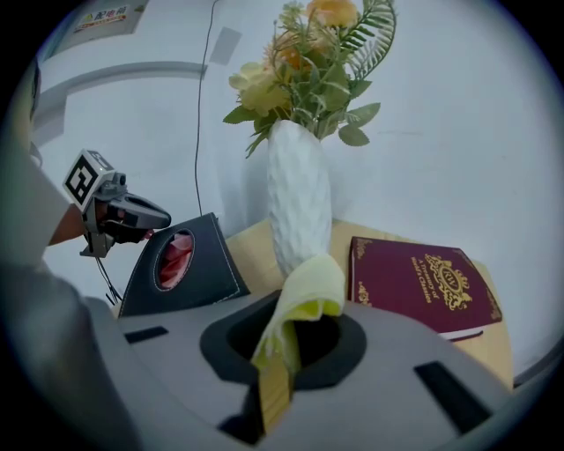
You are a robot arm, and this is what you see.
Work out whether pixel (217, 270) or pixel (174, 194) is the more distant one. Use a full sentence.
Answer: In terms of distance to the camera, between pixel (217, 270) and pixel (174, 194) the larger belongs to pixel (174, 194).
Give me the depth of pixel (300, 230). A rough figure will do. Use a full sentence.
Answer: In this image, the depth of pixel (300, 230) is roughly 5 in.
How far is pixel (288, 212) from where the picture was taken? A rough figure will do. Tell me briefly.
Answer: Looking through the camera, pixel (288, 212) is about 5 in away.
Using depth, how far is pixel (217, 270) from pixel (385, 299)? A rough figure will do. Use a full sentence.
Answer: Measured point to point, pixel (217, 270) and pixel (385, 299) are 7 in apart.
